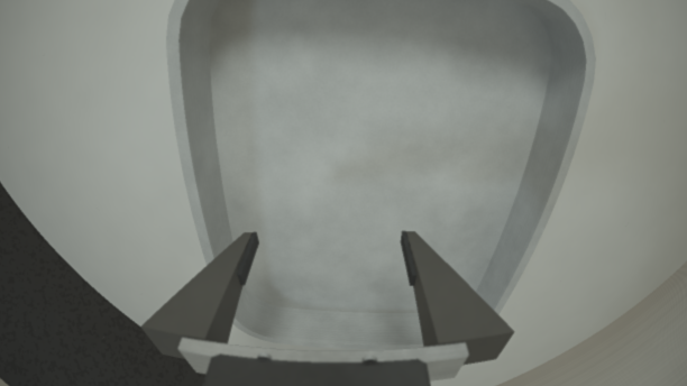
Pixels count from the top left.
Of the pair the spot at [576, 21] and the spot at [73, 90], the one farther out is the spot at [73, 90].
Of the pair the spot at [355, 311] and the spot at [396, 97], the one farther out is the spot at [355, 311].
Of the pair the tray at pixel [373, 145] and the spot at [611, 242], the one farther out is the spot at [611, 242].
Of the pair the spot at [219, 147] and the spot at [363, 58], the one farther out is the spot at [219, 147].
